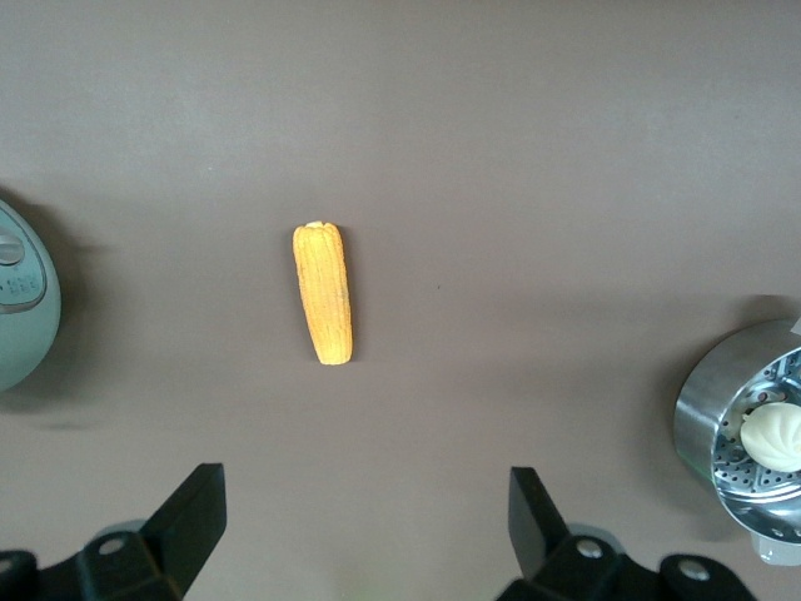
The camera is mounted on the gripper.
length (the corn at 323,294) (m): 0.15
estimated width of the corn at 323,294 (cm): 5
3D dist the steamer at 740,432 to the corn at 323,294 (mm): 519
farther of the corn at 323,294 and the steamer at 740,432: steamer
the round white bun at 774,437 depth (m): 0.54
